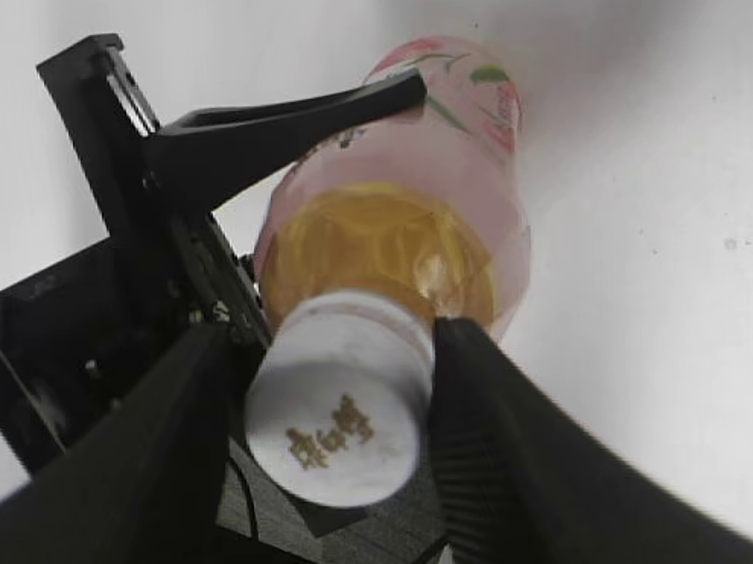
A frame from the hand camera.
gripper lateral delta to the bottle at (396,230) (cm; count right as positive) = +1.3
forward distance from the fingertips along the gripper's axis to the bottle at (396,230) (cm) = 3.0
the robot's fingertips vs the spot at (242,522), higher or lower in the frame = higher
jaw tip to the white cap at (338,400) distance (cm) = 0.8
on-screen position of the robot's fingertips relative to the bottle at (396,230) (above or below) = below
